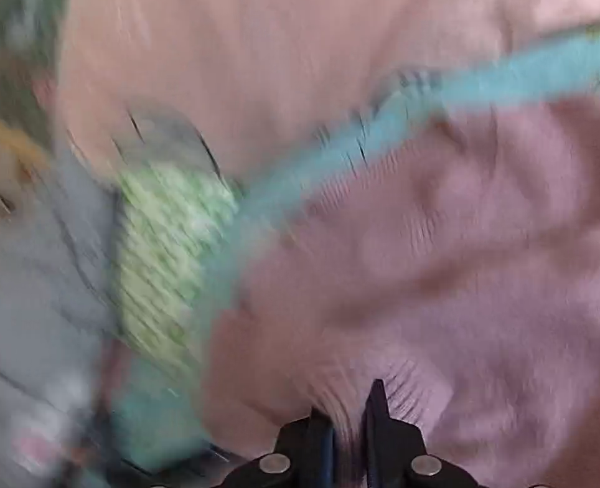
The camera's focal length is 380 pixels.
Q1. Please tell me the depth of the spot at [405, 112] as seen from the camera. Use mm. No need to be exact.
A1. about 306 millimetres

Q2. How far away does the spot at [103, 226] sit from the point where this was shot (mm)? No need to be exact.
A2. about 641 millimetres

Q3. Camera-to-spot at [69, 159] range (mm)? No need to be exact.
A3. about 622 millimetres

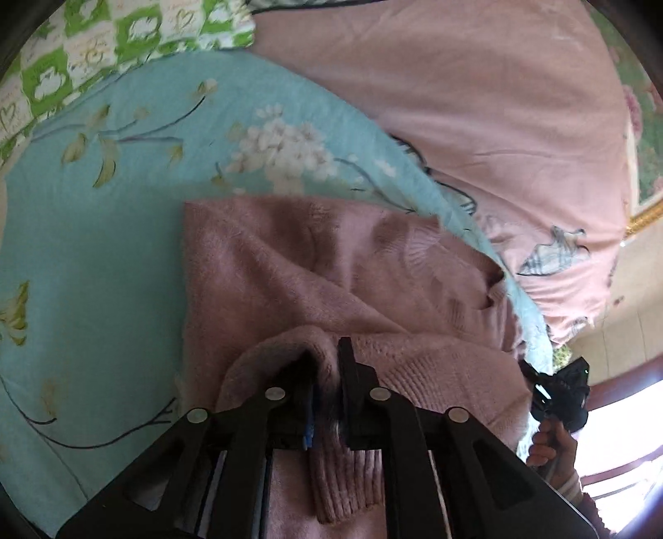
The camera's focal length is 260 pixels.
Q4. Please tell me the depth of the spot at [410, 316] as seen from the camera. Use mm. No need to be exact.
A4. about 188 millimetres

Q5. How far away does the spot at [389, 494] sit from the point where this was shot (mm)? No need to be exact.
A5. about 43 millimetres

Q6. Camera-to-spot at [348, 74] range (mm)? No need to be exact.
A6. about 180 millimetres

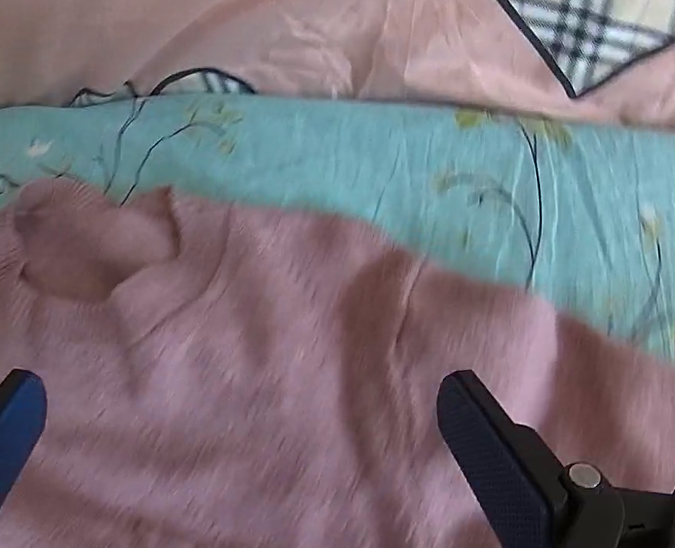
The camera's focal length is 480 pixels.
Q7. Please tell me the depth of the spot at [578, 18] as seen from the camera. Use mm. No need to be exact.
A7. about 208 millimetres

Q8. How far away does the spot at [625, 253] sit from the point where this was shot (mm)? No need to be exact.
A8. about 206 millimetres

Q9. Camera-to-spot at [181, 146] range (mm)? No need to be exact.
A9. about 281 millimetres

